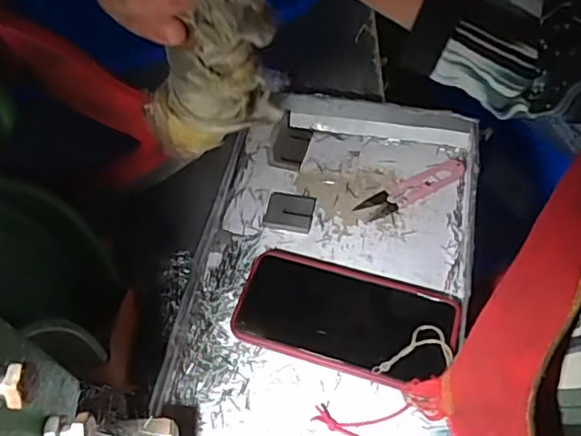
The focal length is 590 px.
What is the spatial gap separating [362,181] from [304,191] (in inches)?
2.05

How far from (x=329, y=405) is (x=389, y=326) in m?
0.07

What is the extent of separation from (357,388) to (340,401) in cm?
1.5

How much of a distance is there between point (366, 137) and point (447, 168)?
0.255 feet

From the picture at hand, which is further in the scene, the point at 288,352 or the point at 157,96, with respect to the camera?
the point at 288,352

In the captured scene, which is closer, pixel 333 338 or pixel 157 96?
pixel 157 96

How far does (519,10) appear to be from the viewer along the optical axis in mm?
316

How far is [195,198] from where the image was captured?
1.619 feet

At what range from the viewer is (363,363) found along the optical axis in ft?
1.35

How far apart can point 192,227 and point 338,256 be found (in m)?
0.13

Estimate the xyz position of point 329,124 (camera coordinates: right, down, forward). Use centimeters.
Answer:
(3.5, -8.5, 54.3)

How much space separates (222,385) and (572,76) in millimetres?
302

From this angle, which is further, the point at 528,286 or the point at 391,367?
the point at 391,367

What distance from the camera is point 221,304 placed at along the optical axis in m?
0.46

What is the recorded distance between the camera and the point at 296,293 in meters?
0.44

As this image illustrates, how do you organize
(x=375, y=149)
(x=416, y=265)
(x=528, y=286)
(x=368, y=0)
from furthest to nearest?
1. (x=375, y=149)
2. (x=416, y=265)
3. (x=368, y=0)
4. (x=528, y=286)

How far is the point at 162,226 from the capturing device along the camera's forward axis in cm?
49.3

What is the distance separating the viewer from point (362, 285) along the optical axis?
0.45m

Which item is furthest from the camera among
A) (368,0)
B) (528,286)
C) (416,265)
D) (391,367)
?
(416,265)

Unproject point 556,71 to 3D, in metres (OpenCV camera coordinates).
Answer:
(0.150, -0.082, 0.339)

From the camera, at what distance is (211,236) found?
1.597ft

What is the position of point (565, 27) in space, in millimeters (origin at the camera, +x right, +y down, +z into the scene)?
(147, -101, 321)

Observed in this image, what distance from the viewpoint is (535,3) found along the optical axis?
1.030 ft
